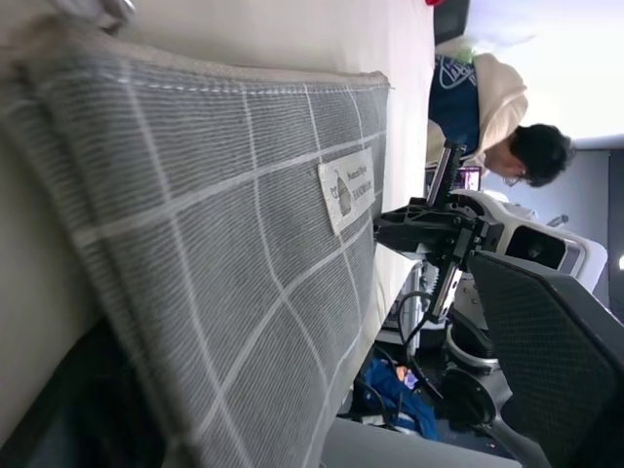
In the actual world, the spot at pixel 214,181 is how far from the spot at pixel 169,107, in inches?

~0.6 inches

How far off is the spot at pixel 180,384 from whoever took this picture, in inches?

~2.5 inches

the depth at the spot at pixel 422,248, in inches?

~9.3 inches

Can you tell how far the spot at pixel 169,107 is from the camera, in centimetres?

~6.4 centimetres

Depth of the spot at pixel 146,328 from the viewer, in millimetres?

~62 millimetres

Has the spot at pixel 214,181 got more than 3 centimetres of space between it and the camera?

Yes

